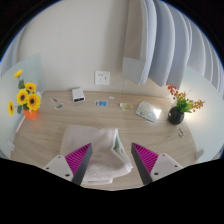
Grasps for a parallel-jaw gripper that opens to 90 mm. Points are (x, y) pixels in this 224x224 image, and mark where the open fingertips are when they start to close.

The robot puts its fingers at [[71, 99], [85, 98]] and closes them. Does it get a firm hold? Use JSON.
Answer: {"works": true}

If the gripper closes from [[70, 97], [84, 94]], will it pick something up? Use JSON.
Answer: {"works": true}

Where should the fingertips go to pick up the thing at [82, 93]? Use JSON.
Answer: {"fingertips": [[71, 97], [84, 94]]}

